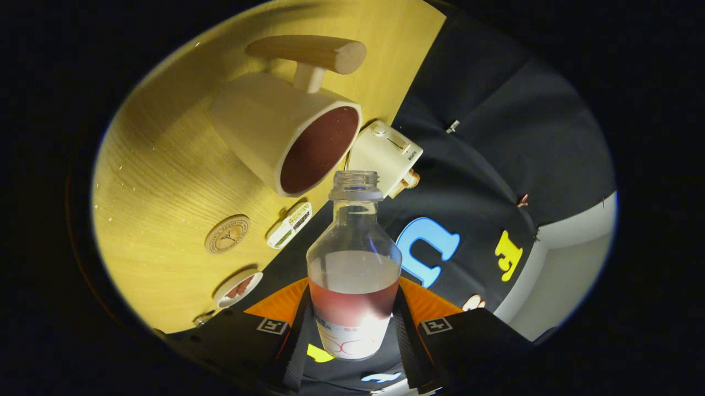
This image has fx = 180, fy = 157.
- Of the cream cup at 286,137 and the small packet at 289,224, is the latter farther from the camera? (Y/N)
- Y
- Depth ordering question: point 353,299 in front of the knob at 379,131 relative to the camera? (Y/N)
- Y
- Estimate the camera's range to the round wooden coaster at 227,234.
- Roughly 21.3 centimetres.
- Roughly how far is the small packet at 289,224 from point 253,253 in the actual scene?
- Just about 11.5 centimetres.
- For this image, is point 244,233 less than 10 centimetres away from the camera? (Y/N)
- N
